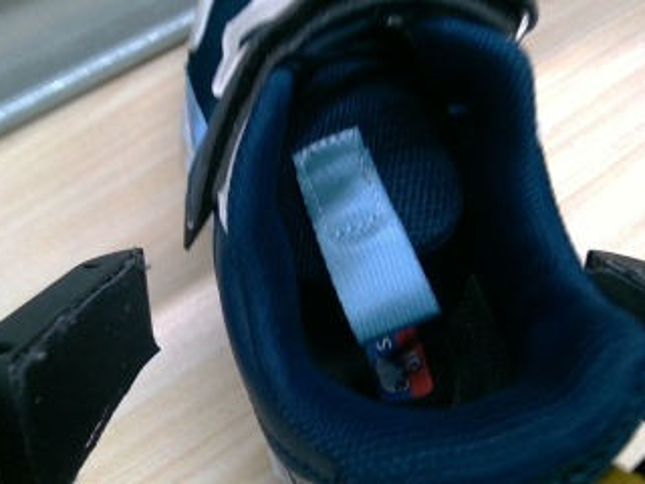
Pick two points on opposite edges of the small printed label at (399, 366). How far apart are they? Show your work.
True span ≈ 1.4 cm
Endpoints: (376, 374), (426, 359)
Span in pixels = √((426 − 376)² + (374 − 359)²) = 52 px
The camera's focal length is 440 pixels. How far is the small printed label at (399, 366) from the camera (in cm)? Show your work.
Depth = focal length × true span / span in pixels = 440 × 1.4 / 52 = 11.8 cm
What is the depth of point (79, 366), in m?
0.069
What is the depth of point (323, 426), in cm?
6.6
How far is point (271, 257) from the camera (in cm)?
8.2
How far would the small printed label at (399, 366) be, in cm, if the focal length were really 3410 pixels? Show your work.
Depth = focal length × true span / span in pixels = 3410 × 1.4 / 52 = 91.8 cm
